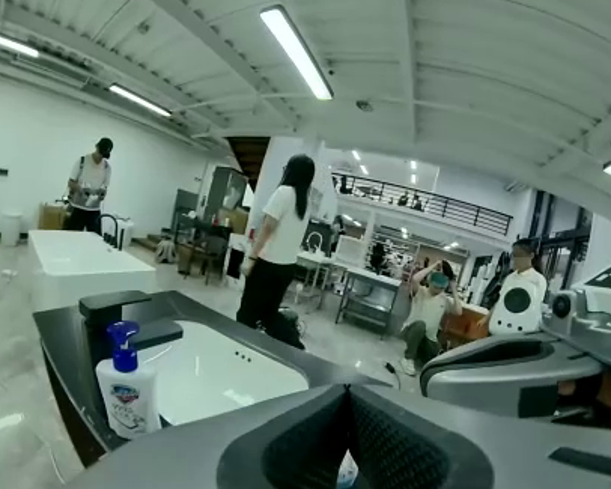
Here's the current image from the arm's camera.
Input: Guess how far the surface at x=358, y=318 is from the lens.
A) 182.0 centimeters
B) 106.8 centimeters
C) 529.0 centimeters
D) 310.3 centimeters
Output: D
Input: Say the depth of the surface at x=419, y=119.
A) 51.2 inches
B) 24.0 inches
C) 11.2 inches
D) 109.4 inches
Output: D
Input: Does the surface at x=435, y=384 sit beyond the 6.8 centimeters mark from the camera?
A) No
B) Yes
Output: B
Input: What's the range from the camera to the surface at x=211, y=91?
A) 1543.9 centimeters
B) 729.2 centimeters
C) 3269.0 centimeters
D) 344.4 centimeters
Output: D
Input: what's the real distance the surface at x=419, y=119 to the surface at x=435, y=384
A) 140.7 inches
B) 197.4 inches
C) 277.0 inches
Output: A
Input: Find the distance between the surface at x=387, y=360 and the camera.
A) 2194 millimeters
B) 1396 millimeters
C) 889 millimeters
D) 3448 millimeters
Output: A
